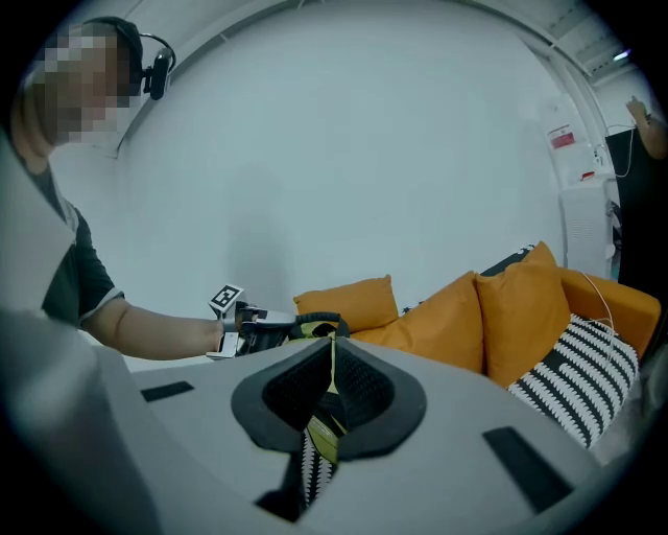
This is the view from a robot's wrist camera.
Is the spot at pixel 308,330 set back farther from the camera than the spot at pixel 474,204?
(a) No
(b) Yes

a

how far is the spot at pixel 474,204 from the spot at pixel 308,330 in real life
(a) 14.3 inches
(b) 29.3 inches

b

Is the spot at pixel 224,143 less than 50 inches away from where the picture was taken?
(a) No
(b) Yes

b

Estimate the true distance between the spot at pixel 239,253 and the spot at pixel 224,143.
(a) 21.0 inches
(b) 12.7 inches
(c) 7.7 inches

a

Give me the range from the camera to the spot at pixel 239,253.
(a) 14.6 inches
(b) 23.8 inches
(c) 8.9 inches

b

